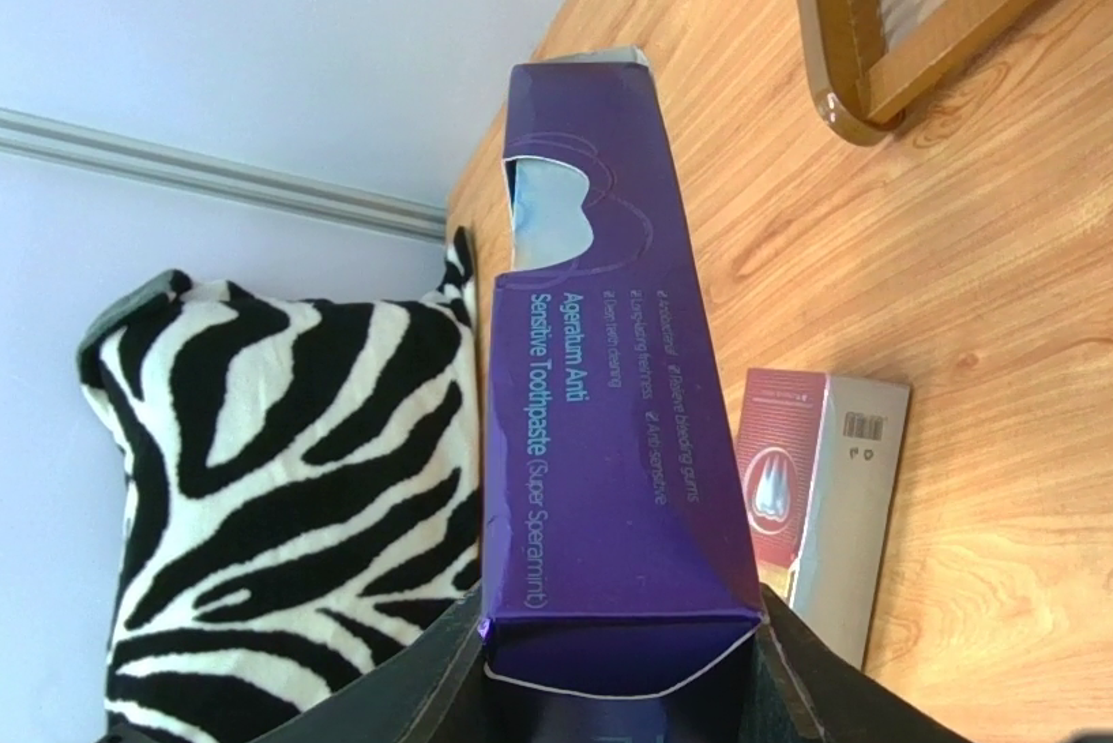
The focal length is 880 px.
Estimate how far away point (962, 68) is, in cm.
33.1
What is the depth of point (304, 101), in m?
0.84
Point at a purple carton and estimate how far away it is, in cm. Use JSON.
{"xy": [616, 551], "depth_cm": 11.8}
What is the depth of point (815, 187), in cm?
40.5
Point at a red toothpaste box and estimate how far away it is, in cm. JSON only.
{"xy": [823, 421], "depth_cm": 32.5}
